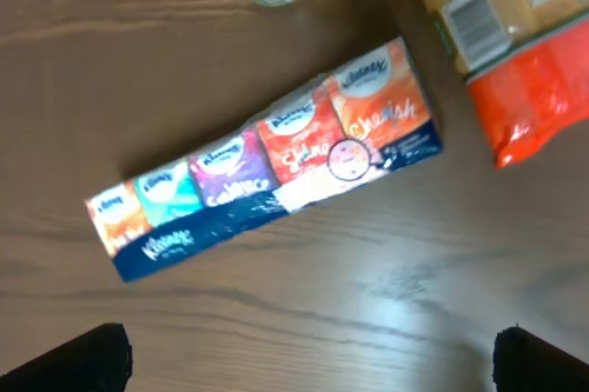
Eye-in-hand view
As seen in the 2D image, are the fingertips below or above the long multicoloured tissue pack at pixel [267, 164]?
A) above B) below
B) below

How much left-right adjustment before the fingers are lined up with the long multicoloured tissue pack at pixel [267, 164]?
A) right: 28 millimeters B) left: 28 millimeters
B) left: 28 millimeters

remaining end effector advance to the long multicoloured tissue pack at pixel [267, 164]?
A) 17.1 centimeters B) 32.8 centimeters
A) 17.1 centimeters

